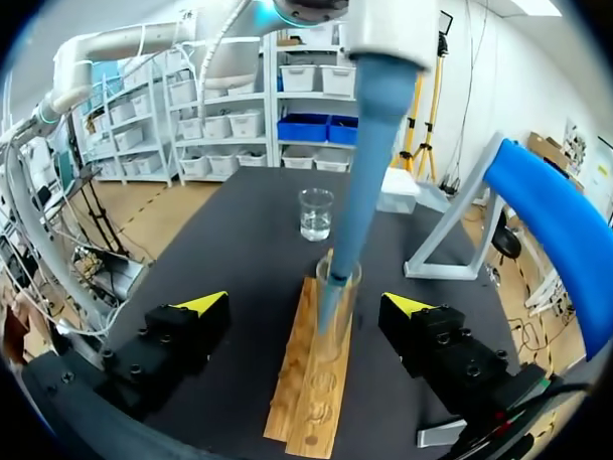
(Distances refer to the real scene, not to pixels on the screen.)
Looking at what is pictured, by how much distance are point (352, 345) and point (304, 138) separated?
1.662 m

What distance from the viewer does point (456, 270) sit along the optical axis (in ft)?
1.065

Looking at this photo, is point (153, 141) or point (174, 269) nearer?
point (174, 269)

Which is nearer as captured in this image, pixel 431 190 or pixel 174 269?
pixel 174 269

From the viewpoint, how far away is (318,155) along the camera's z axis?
1.940m

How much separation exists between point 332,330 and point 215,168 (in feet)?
7.371

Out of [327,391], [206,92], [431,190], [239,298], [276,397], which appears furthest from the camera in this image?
[206,92]

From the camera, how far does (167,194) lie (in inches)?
81.27

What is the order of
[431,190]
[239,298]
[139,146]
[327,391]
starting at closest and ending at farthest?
1. [327,391]
2. [239,298]
3. [431,190]
4. [139,146]

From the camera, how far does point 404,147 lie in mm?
1554

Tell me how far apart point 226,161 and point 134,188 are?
167.9 cm

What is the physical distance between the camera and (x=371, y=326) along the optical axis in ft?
0.889

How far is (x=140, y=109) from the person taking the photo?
1.579 metres

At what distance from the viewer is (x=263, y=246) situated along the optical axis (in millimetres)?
400

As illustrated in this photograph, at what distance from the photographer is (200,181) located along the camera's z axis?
2.259 metres

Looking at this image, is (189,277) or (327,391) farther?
(189,277)

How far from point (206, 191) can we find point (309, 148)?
1.174 metres

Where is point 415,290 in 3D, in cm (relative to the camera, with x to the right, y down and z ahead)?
(18.3, 10.3, 31.5)

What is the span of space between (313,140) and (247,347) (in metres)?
1.662

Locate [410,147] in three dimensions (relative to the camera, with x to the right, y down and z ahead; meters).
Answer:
(0.851, -0.667, 1.498)

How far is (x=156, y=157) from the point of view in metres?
2.290

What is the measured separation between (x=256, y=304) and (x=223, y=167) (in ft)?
6.577

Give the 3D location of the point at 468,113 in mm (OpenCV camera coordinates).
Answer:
(1852, -1299, 1608)
